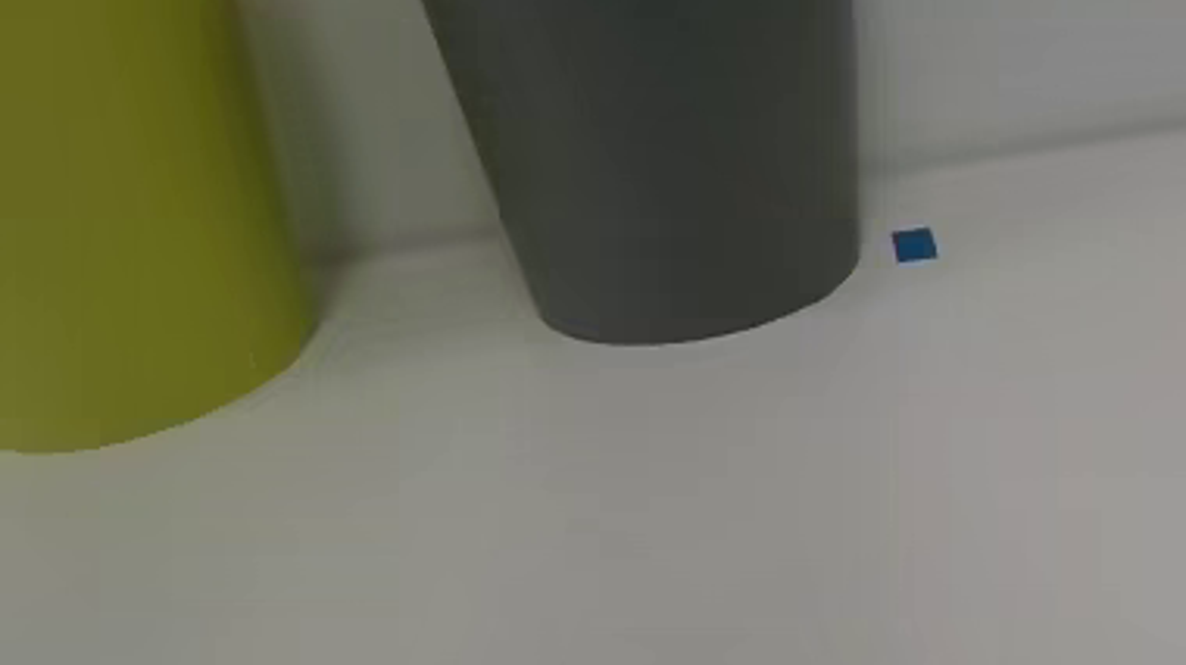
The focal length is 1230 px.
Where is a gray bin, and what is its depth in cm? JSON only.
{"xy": [641, 17], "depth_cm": 45.2}
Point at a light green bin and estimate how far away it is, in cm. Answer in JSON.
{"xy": [123, 170], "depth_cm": 47.9}
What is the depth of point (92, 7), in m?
0.449
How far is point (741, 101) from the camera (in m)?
0.480
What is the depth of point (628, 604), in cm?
37.1
